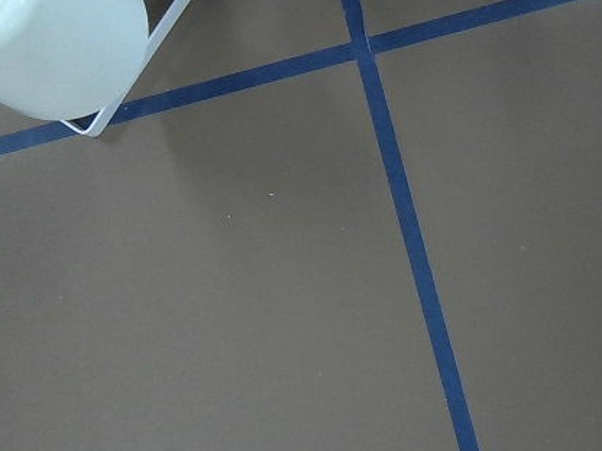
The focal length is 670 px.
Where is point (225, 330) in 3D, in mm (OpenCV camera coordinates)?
(-41, 57, 372)

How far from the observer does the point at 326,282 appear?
1.200 feet

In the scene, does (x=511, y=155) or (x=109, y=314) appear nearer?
(x=511, y=155)

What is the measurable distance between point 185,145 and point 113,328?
0.11 metres

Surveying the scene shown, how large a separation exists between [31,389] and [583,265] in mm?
309

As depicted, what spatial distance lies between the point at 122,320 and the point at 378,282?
0.466 ft

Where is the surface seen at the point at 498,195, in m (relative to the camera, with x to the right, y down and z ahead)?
(0.106, -0.016, 0.355)

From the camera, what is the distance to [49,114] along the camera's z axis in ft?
0.91

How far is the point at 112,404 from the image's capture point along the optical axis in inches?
14.91

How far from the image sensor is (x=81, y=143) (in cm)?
37.7

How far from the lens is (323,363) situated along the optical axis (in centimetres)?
36.7

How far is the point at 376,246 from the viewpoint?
36.3cm

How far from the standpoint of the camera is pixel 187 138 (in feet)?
1.22

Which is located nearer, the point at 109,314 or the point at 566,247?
the point at 566,247

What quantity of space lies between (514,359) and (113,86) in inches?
9.57

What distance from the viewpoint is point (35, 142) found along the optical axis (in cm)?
37.9

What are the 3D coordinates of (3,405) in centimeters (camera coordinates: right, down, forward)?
(-16.4, 10.0, 38.5)

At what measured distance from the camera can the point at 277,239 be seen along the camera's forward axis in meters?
0.37

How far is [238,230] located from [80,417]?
5.32 inches

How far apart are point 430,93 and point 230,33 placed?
0.372 ft
